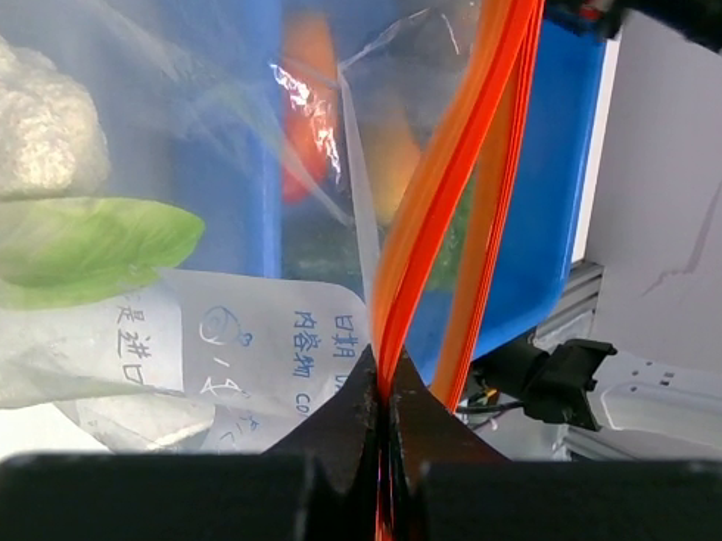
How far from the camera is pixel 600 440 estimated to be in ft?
2.97

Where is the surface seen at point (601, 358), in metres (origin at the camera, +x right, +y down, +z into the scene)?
(0.243, 0.088, 0.569)

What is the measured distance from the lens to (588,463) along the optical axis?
3.3cm

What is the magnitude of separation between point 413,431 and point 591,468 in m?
0.06

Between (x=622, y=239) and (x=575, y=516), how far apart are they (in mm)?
885

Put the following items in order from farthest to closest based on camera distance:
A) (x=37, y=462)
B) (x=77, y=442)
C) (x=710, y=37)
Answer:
(x=77, y=442)
(x=710, y=37)
(x=37, y=462)

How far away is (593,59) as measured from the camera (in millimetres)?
407

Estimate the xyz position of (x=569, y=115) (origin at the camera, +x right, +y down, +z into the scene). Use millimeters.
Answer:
(157, -117, 427)

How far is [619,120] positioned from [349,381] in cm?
80.5

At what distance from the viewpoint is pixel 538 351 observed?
24.46 inches

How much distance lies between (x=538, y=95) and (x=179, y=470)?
0.45m

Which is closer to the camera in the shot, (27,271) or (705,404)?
(27,271)

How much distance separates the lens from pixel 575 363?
0.58 meters

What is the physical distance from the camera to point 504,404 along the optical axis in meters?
0.66

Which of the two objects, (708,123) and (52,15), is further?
(708,123)

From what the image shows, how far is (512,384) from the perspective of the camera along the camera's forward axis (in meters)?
0.62

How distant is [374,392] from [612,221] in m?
0.82

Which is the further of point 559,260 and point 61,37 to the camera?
point 559,260

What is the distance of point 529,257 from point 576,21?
0.700 ft

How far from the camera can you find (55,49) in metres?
0.27

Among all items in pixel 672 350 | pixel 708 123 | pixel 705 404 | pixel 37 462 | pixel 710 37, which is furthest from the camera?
pixel 672 350

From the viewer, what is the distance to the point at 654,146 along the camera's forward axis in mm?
769

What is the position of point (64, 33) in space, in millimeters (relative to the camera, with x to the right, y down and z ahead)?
(-137, -110, 271)
